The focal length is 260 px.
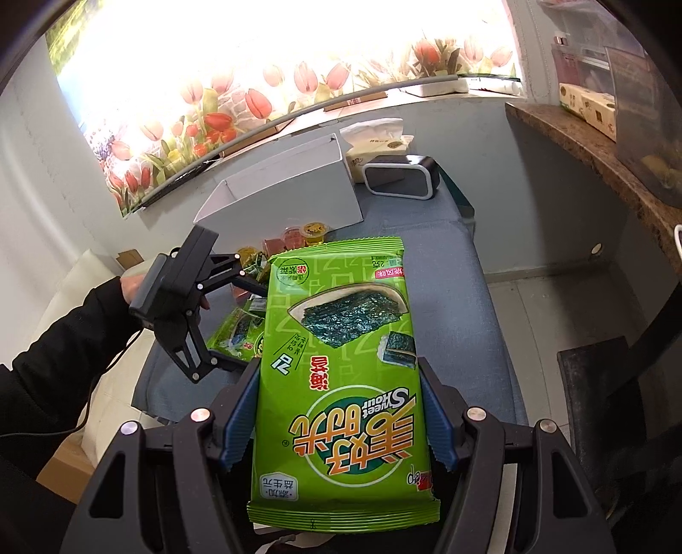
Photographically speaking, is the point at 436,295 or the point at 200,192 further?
the point at 200,192

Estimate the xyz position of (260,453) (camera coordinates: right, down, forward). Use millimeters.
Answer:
(-29, 61, 84)

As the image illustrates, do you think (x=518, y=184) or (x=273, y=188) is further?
(x=518, y=184)

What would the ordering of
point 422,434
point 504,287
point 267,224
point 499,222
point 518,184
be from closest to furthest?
point 422,434 < point 267,224 < point 518,184 < point 499,222 < point 504,287

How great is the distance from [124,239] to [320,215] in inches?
48.29

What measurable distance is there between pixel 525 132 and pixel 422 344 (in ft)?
2.307

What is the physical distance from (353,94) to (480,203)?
49.1 cm

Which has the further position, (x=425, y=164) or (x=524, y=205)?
(x=524, y=205)

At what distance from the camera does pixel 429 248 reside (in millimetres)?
341

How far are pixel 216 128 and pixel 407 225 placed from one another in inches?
24.43

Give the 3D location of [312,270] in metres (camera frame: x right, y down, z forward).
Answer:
(-0.011, -0.011, 0.125)

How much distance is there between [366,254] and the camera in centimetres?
12.8

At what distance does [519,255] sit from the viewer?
2.640 feet

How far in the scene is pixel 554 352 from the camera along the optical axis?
67.9 centimetres

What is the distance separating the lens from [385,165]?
413 millimetres

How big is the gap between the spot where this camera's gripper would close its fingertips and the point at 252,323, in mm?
236

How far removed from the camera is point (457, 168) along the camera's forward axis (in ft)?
2.049

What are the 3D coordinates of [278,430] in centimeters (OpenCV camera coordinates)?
(-2.2, 5.1, 8.8)

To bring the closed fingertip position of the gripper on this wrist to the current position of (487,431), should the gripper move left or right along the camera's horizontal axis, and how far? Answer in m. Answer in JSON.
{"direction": "right", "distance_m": 0.044}

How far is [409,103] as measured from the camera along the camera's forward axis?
52.0 centimetres

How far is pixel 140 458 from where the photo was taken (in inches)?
1.83

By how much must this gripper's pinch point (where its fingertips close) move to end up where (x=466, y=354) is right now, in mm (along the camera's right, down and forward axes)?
(127, 23, 102)

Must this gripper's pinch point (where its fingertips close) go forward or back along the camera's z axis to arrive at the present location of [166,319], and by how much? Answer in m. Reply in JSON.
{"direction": "forward", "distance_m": 0.108}

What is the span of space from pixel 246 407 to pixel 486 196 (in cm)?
83.5

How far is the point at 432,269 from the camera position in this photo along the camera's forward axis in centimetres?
31.5

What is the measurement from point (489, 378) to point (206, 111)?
853 millimetres

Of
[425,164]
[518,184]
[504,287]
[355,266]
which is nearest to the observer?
[355,266]
